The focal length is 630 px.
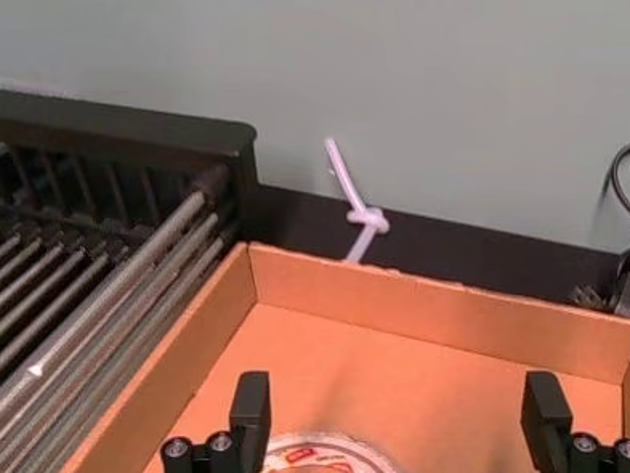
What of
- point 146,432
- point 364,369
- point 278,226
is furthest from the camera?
point 278,226

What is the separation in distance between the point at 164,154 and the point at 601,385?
243 millimetres

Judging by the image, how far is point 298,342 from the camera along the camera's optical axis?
1.076 ft

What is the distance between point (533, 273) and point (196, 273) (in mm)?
185

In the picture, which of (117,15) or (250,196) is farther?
(117,15)

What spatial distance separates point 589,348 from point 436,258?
0.111 m

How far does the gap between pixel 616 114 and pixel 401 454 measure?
206 millimetres

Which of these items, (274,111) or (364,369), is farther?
(274,111)

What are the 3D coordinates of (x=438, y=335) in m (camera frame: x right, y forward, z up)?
(0.062, 0.313, -0.049)

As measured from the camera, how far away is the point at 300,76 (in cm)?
39.1

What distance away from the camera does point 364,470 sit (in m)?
0.263

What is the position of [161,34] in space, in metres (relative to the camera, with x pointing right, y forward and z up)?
(-0.101, 0.421, 0.134)

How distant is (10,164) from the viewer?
0.412 metres

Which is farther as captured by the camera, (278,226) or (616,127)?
(278,226)

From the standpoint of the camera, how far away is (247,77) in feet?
1.344

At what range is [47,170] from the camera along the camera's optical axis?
37.7cm

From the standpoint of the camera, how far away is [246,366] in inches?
12.54

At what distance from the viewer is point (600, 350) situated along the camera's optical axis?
0.278 m

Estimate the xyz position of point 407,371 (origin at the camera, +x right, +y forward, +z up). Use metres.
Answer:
(0.045, 0.306, -0.065)

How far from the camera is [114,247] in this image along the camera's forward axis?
383 millimetres

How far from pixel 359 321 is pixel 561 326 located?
10.2 centimetres

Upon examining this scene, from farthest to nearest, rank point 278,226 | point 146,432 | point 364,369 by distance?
1. point 278,226
2. point 364,369
3. point 146,432

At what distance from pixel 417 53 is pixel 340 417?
199 millimetres
